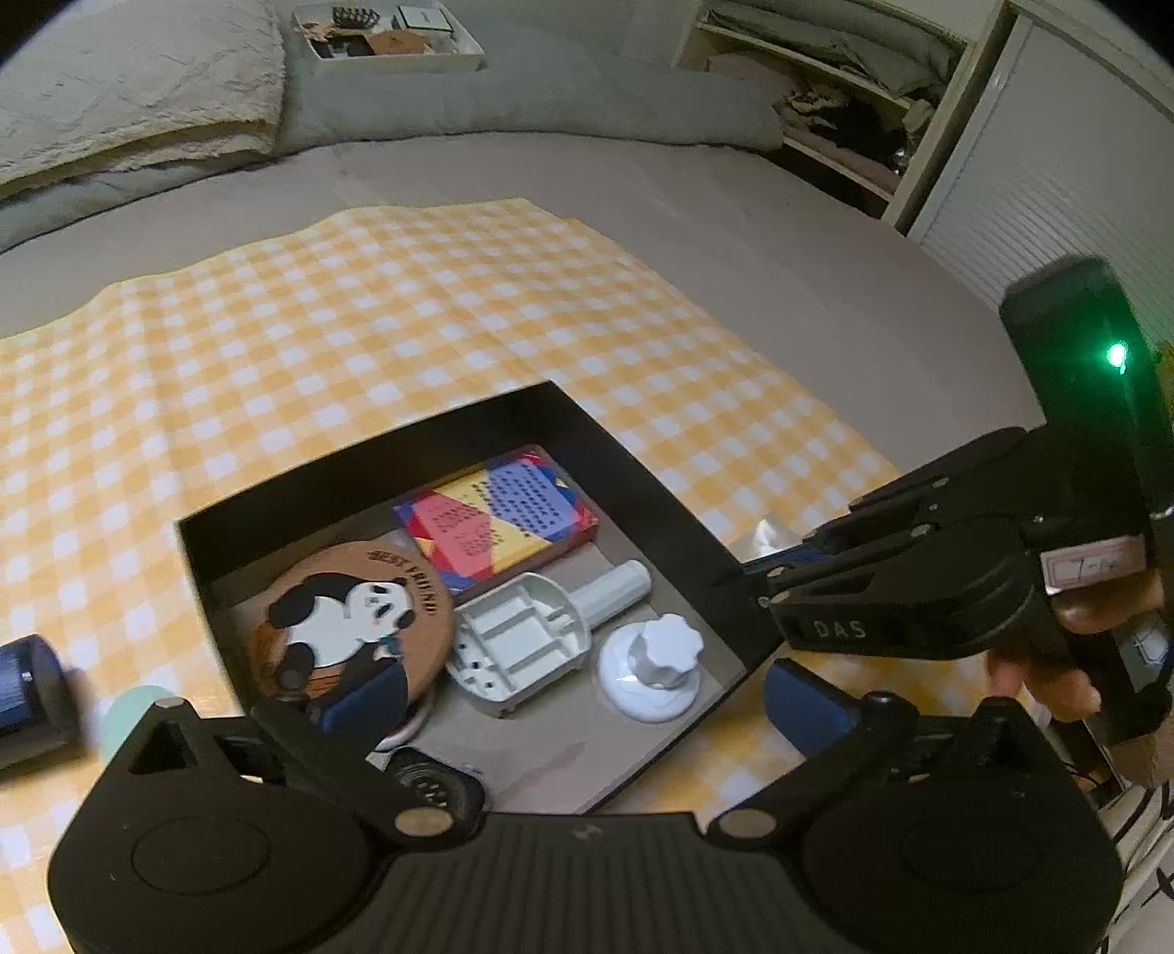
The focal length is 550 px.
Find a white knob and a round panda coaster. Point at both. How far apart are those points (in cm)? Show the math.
White knob: pixel (662, 657), depth ≈ 22.8 cm
Round panda coaster: pixel (356, 610), depth ≈ 22.0 cm
Offset in the image plane ≈ 13.2 cm
Depth offset = 22.8 - 22.0 = 0.8 cm
Distance = √(offset in the image plane² + depth offset²) = √(13.2² + 0.8²) = 13.2 cm
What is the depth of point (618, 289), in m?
0.509
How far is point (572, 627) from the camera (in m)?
0.245
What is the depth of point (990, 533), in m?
0.123
